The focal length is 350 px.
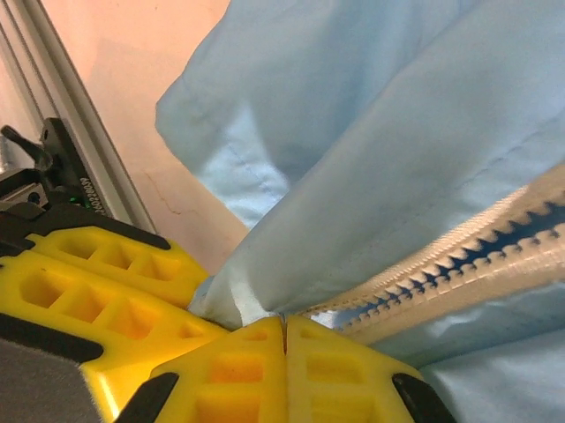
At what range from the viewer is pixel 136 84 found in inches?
8.63

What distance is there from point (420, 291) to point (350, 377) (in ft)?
0.103

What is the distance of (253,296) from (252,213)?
0.203 feet

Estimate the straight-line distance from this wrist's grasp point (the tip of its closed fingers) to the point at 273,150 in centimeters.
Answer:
7.1

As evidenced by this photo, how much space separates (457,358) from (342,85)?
0.313 feet

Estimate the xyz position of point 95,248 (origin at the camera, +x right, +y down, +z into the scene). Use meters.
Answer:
(-0.058, 0.012, 0.108)

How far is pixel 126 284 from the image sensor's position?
0.099 m

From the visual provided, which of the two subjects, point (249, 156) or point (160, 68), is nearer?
point (249, 156)

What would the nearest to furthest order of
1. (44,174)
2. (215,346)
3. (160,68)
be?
(215,346) → (160,68) → (44,174)

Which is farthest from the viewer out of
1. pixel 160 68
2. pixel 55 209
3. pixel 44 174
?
pixel 44 174

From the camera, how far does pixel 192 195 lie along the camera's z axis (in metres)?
0.195

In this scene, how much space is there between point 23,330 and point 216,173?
8.8 cm

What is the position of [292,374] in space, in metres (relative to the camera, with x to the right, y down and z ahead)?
(0.002, 0.030, 0.064)

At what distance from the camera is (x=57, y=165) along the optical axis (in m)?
0.295

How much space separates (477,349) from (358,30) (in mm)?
107

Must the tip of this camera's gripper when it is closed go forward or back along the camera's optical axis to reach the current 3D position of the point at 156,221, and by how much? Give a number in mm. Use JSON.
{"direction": "forward", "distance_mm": 128}

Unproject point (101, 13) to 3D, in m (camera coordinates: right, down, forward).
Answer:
(-0.125, -0.138, 0.239)

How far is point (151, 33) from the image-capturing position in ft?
0.667

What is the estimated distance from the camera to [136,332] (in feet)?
0.311

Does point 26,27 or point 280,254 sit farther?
point 26,27

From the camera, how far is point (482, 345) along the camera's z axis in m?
0.094

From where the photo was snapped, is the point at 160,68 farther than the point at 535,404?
Yes

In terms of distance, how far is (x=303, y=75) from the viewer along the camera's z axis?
124 mm

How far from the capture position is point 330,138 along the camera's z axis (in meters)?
0.129

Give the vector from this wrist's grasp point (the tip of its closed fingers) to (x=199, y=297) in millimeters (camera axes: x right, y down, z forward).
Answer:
(-25, -8, 8)

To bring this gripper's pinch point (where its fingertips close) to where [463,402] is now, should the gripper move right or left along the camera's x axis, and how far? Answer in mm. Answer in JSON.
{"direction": "right", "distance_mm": 51}

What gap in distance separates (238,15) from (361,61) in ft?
0.165
